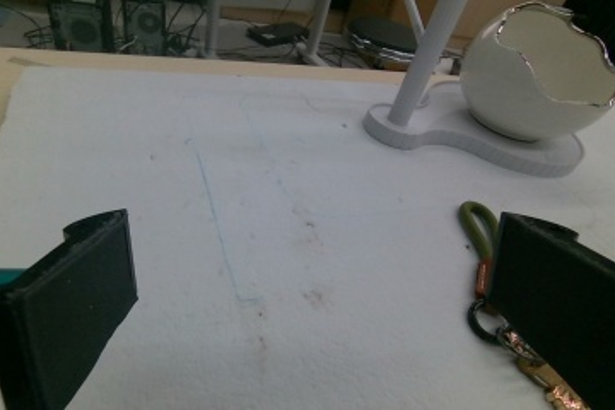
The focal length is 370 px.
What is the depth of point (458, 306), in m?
0.220
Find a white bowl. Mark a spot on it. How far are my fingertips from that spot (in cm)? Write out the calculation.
Where the fingertips would meet: at (305, 229), depth ≈ 11.4 cm
White bowl: at (550, 77), depth ≈ 38.8 cm
Forward = object depth − fingertip depth = 38.8 − 11.4 = 27.4 cm
Right of the fingertips ≈ 28.3 cm
Down from the fingertips ≈ -14.2 cm
Distance = √(forward² + right² + down²) = √(27.4² + 28.3² + (-14.2)²) = 41.9 cm
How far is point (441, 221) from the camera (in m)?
0.275
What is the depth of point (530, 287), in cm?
8.1
